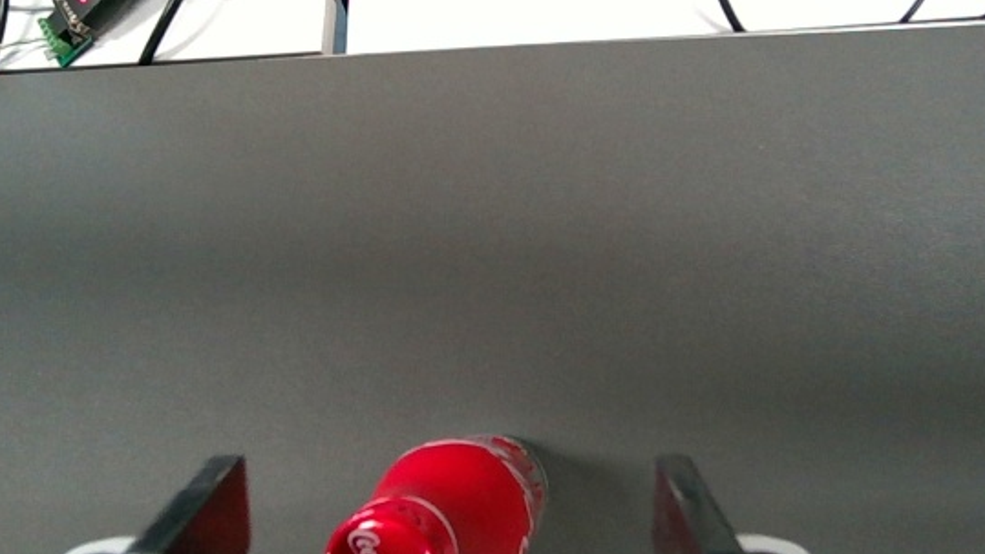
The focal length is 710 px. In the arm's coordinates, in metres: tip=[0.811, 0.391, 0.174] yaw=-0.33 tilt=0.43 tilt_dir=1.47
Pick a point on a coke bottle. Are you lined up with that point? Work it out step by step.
Coke bottle: at (439, 534)
Going straight down, the gripper lands at: (482, 459)
Error right in the picture ≈ -0.006 m
Error up in the picture ≈ -0.016 m
Picture right, in the arm's axes = (cos(yaw), sin(yaw)) = (cos(-0.33), sin(-0.33)) = (0.946, -0.324)
Picture up, in the arm's axes = (-sin(yaw), cos(yaw)) = (0.324, 0.946)
Move = error right · picture right + error up · picture up = -0.006 · (0.946, -0.324) + (-0.016) · (0.324, 0.946) = (-0.011, -0.013) m
New position = tip + move = (0.811, 0.391) + (-0.011, -0.013) = (0.800, 0.378) m
Length of the move = √((-0.011)² + (-0.013)²) = 0.017 m
Lined up (within 0.02 m)? 0.017 < 0.02, so yes
